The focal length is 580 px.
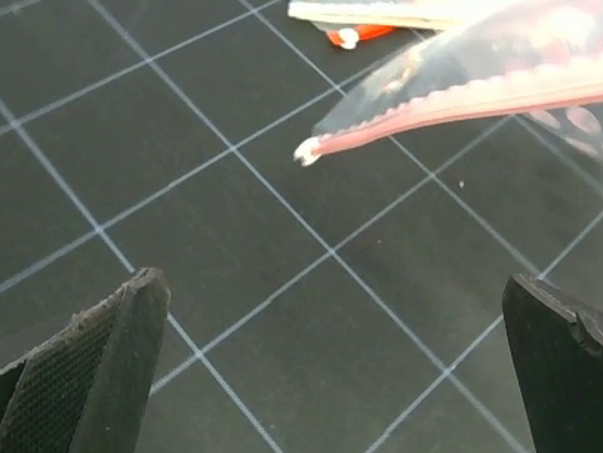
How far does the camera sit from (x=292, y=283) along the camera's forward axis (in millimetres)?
380

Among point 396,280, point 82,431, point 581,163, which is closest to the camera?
point 82,431

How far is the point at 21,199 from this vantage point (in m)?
0.393

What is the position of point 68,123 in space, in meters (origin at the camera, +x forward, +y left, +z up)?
(0.427, 0.165, 0.074)

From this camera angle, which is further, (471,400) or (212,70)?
(212,70)

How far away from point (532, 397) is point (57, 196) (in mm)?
348

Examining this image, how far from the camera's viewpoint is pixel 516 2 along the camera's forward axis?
21.0 centimetres

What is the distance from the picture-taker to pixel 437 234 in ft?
1.344

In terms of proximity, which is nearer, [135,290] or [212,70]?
[135,290]

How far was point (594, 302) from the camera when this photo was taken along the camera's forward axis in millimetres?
394

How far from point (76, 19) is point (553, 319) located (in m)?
0.469

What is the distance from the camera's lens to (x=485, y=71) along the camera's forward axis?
214mm

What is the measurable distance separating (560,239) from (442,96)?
241 millimetres

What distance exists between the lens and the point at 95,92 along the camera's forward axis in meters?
0.443

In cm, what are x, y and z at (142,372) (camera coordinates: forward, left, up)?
(13.6, 3.6, -3.3)

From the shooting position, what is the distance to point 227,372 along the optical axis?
0.348 m

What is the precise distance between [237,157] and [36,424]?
34.5 centimetres

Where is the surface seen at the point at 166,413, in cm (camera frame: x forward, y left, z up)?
(33.4, 7.5, -10.5)

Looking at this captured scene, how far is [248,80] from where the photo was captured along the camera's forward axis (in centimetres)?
46.3

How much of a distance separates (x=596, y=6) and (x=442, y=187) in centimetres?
25.2

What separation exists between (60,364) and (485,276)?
1.126ft

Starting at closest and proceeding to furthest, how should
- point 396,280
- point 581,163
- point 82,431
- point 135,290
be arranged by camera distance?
1. point 82,431
2. point 135,290
3. point 396,280
4. point 581,163

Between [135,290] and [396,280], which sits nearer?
[135,290]
